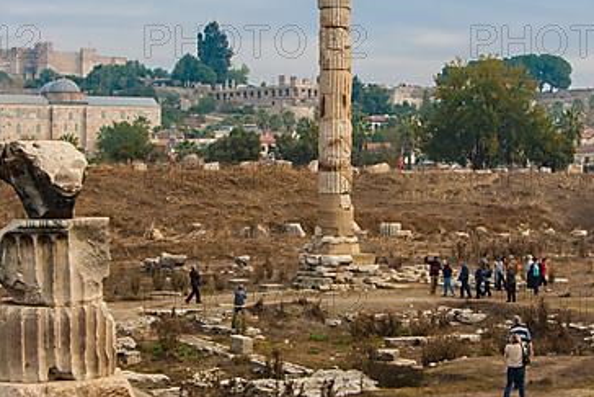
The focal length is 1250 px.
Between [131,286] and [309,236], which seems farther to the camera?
[309,236]

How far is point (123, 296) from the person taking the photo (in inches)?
1203

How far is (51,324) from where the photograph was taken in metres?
8.44

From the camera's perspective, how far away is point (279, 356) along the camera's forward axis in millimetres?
20886

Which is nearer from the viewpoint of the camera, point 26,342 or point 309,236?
point 26,342

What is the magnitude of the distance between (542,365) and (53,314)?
42.0 feet

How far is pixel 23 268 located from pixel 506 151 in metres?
62.2

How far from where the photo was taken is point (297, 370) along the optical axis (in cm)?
1990

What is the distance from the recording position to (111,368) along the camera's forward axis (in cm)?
872

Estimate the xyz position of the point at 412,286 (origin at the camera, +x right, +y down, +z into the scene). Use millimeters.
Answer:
(3034, 2324, 32985)

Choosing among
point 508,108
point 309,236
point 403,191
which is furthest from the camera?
point 508,108

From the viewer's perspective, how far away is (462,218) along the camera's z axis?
5161 centimetres

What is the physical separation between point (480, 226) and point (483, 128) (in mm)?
17975

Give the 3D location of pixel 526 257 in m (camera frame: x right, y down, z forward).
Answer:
(6.60, 1.69, 36.01)

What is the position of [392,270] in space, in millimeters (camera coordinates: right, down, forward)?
(2632, 1980, 34492)

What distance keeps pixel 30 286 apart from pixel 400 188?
47825 mm

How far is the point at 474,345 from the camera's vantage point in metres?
22.8

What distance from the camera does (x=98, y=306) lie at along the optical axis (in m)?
8.75

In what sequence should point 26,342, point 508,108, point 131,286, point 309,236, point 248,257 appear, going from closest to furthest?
1. point 26,342
2. point 131,286
3. point 248,257
4. point 309,236
5. point 508,108

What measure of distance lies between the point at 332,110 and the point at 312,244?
3732 millimetres

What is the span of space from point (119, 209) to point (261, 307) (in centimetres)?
2057

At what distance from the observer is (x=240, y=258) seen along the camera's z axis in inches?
1465

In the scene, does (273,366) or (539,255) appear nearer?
(273,366)
